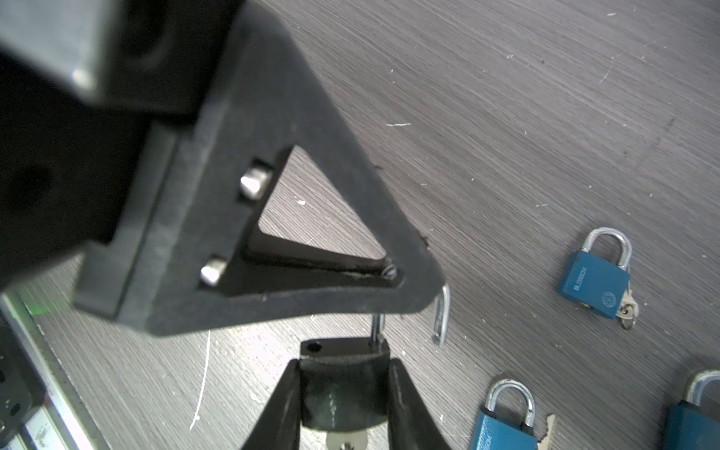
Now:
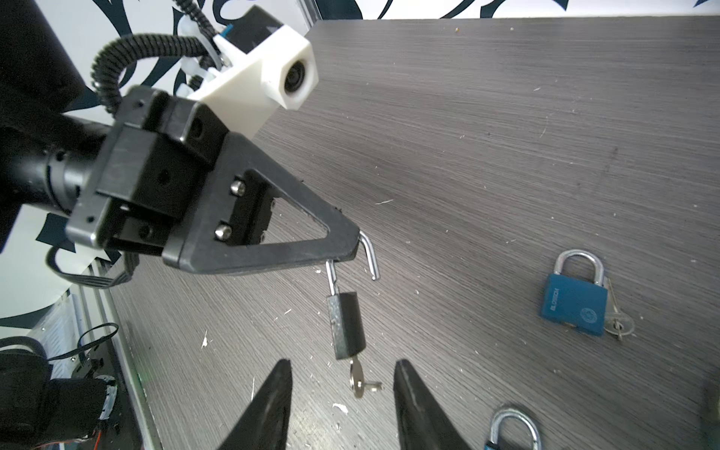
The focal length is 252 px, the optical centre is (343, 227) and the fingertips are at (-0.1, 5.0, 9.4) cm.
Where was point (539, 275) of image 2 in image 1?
[563, 248]
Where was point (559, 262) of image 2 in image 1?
[590, 239]
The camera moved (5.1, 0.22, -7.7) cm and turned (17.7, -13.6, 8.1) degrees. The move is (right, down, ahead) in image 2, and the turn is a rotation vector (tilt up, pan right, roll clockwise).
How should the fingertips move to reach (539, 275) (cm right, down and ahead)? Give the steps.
Match in image 1: (563, 248)
Lens distortion: small
Corrected for the turn = (563, 248) rotated by (-17.7, 13.6, -8.1) degrees = (730, 301)
Shift in x = 730 − 539 = 191 px
Pixels from centre = 730 − 343 = 387 px
Depth = (focal length × move right − pixels from centre × move ahead) ÷ shift = (252 × 5.1 − 387 × (-7.7)) ÷ 191 = (1285.2 − (-2979.9)) ÷ 191 = 4265.1 ÷ 191 = 22.3 cm
Right of the camera ≈ 17.4 cm
Down from the camera ≈ 4.0 cm
Offset = (right, down, depth) − fingertips = (17.4, 4.0, 22.3) − (-0.1, 5.0, 9.4) = (17.5, -1.0, 12.9) cm
Between the fingers? no
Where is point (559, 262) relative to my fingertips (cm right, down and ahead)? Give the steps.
Match in image 1: (590, 239)
Lens distortion: small
Corrected for the turn = (590, 239) rotated by (-17.7, 13.6, -8.1) degrees = (772, 284)
Shift in x = 772 − 559 = 213 px
Pixels from centre = 772 − 343 = 429 px
Depth = (focal length × move right − pixels from centre × move ahead) ÷ shift = (252 × 5.1 − 429 × (-7.7)) ÷ 213 = (1285.2 − (-3303.3)) ÷ 213 = 4588.5 ÷ 213 = 21.5 cm
Right of the camera ≈ 18.5 cm
Down from the camera ≈ 2.8 cm
Offset = (right, down, depth) − fingertips = (18.5, 2.8, 21.5) − (-0.1, 5.0, 9.4) = (18.6, -2.2, 12.1) cm
Between the fingers? no
